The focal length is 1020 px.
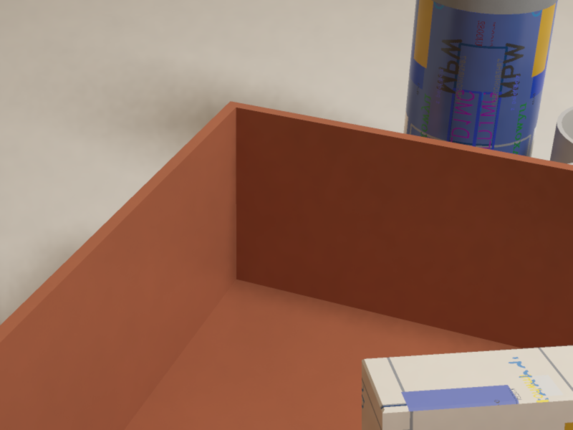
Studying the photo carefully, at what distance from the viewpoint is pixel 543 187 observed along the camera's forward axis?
52.5cm

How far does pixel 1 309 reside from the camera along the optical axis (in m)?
0.602

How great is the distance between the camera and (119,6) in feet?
3.432

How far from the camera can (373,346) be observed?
576mm

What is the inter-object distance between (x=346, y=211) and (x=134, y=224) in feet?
0.476

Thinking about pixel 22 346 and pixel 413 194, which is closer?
pixel 22 346

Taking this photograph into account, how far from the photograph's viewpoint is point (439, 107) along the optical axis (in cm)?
64.9

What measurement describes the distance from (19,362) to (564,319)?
11.88 inches

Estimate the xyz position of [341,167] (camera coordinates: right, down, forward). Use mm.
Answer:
(30, -26, 563)

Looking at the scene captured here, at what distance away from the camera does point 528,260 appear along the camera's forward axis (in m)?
0.549

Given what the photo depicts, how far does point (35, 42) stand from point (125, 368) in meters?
0.539

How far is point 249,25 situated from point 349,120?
22.7 cm

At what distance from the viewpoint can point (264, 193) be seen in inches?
23.24

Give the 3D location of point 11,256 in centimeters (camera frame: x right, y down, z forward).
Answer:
(-17.6, 2.6, 65.1)

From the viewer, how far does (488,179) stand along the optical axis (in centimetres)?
53.4

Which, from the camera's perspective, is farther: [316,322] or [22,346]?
[316,322]

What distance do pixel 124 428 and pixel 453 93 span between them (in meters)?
0.290

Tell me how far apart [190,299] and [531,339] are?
192mm

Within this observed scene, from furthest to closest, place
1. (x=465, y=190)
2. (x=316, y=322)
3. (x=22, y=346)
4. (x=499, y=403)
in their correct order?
(x=316, y=322), (x=465, y=190), (x=22, y=346), (x=499, y=403)

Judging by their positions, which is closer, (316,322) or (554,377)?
(554,377)

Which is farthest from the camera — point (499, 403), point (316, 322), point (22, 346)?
point (316, 322)

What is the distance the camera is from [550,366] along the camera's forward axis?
354mm

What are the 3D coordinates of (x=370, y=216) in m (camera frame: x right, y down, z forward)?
(0.047, 0.001, 0.572)
